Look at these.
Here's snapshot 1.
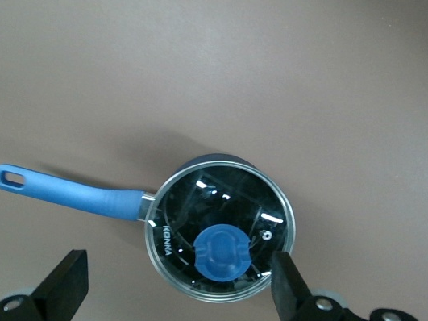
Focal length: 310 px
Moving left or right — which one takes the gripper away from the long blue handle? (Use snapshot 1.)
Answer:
Right
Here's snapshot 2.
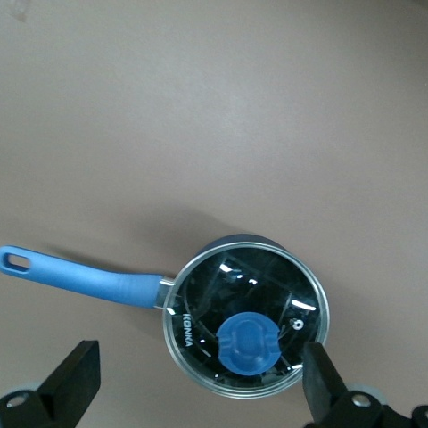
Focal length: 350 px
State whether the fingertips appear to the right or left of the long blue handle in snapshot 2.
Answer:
Right
